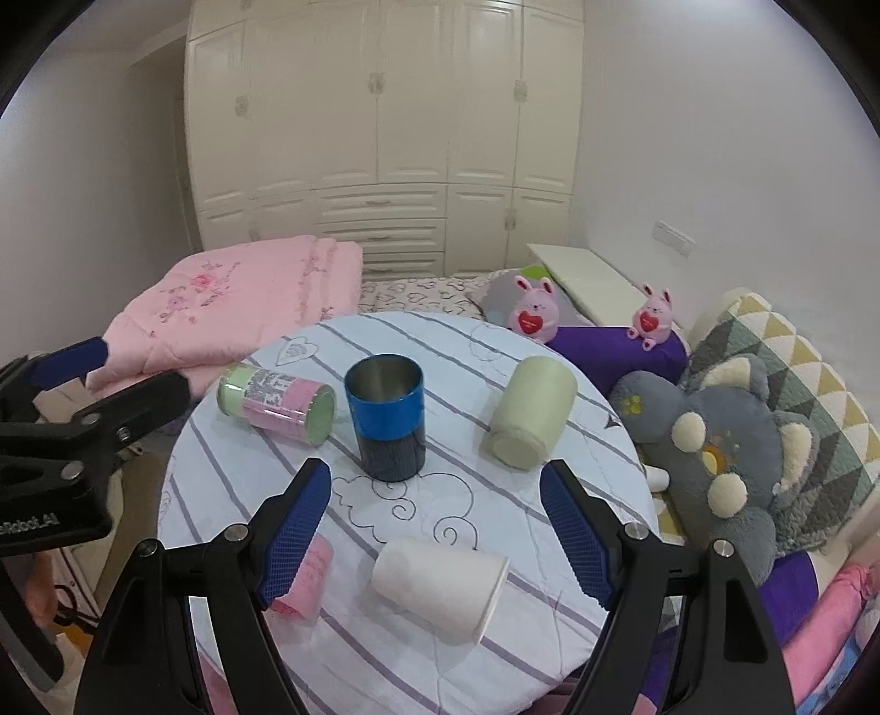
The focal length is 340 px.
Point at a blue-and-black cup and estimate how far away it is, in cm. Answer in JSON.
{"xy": [383, 385], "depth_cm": 30.2}
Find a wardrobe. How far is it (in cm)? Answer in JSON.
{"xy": [413, 130], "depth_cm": 149.2}
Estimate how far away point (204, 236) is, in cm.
168.8
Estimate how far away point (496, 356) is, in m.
0.472
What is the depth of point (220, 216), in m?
1.635
